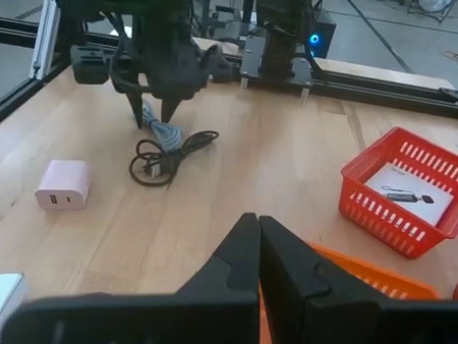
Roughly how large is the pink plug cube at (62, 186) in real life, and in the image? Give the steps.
True span ~ 5.0 cm
Endpoints: (62, 160), (62, 209)
Apparent span = 209 - 160 = 49 px
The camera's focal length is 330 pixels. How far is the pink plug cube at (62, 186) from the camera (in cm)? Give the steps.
Distance = focal length * true span / apparent span = 330 * 5.0 / 49 = 33.7 cm
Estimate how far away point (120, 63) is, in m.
0.353
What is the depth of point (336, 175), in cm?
42.8
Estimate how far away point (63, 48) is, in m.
0.561
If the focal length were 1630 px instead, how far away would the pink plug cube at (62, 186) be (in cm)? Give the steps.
Distance = focal length * true span / apparent span = 1630 * 5.0 / 49 = 166.3 cm
